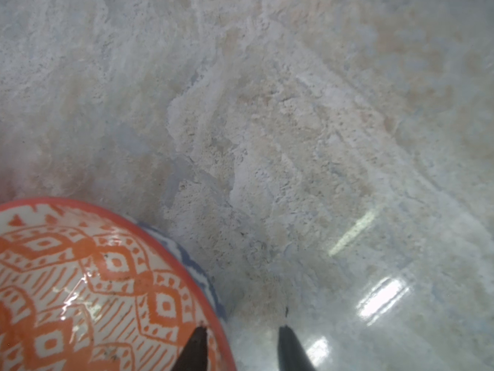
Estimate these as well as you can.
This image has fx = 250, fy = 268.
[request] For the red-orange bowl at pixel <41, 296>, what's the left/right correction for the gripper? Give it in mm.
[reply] 94 left
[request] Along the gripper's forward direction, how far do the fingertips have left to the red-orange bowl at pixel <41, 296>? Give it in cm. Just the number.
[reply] 1.9
